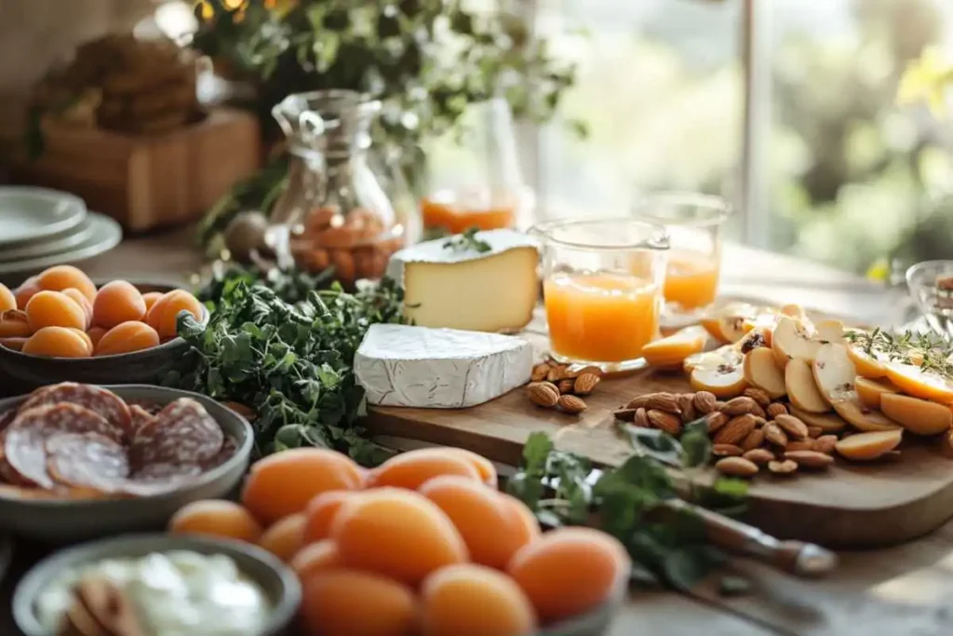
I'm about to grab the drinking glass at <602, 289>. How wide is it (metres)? 0.08 metres
